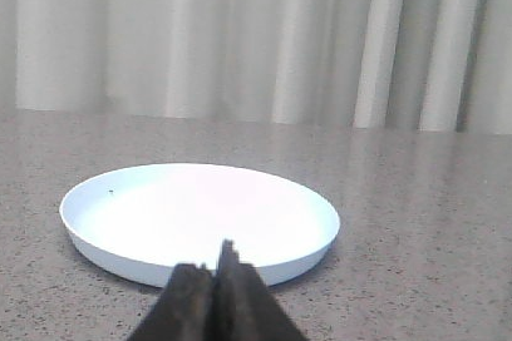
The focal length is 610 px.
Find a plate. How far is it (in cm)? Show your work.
Pixel: (142, 220)
Endpoints: (66, 226), (339, 223)
Size in pixels = sqrt((339 - 66)**2 + (226 - 223)**2) = 273 px
Physical size ~ 17.6 cm
Distance = focal length * physical size / size in pixels = 610 * 17.6 / 273 = 39.3 cm
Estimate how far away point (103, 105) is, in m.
0.771
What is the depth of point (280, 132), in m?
0.720
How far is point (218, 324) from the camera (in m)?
0.112
